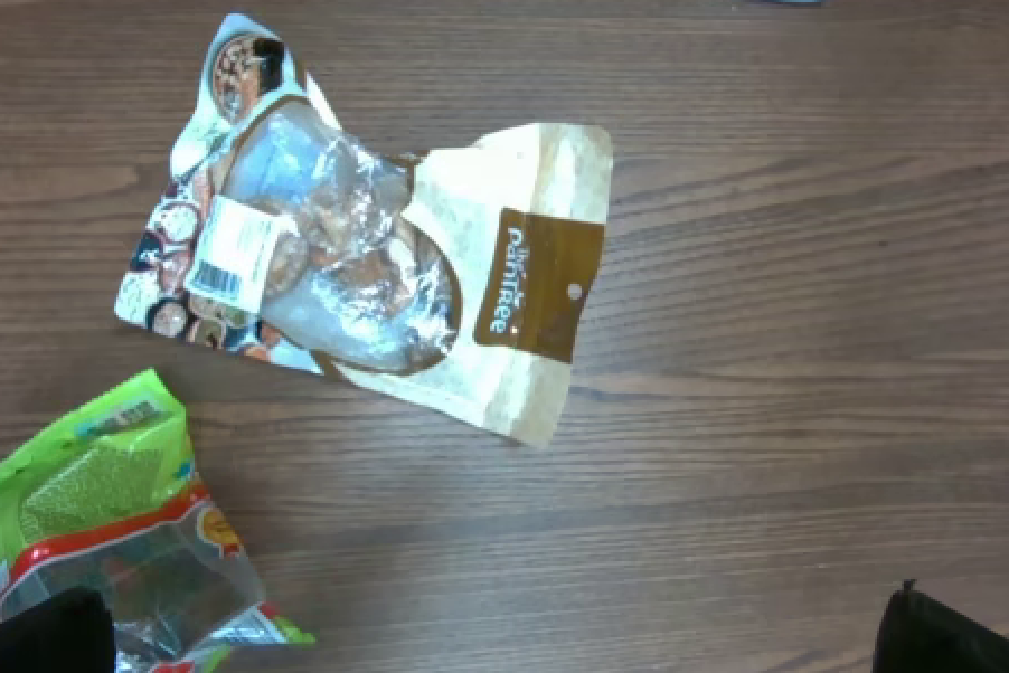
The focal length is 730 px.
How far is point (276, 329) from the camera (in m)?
0.36
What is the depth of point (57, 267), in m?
0.36
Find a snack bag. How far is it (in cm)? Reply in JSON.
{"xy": [379, 271], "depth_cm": 35.6}
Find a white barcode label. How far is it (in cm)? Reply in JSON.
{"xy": [229, 260], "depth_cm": 34.2}
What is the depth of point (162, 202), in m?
0.34
